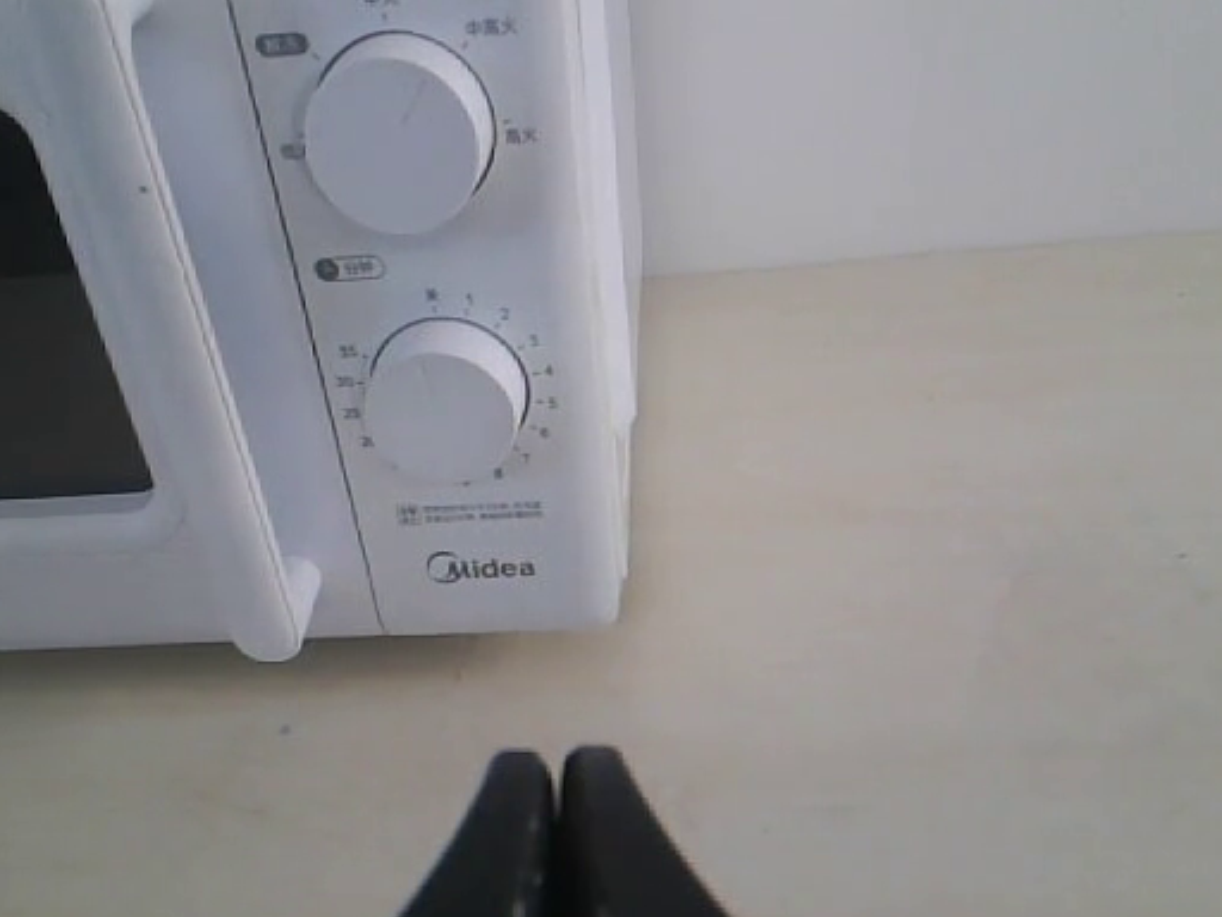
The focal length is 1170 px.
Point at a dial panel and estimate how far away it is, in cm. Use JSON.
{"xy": [449, 402], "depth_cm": 32.7}
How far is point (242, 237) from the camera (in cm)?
31.5
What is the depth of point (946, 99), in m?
0.609
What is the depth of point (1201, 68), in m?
0.595
